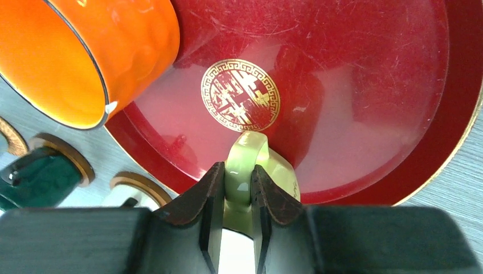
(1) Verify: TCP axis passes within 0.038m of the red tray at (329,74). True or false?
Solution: false
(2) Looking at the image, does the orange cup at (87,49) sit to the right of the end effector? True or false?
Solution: false
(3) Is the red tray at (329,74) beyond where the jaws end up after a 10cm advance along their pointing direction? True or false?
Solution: false
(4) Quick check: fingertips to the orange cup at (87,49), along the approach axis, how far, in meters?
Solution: 0.023m
